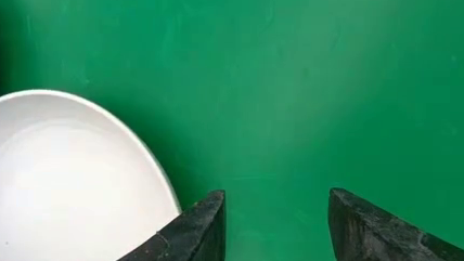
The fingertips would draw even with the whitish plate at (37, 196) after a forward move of 0.110 m.
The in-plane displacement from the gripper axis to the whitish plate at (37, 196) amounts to 0.149 m left and 0.056 m down.
